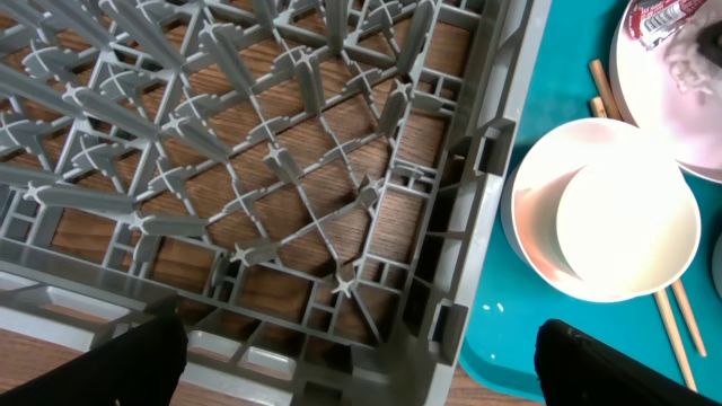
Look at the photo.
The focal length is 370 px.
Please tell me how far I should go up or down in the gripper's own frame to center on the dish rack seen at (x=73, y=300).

Down: 6.5 centimeters.

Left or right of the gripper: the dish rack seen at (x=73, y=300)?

Left.

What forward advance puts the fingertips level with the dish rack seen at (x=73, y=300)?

~8.7 centimeters.

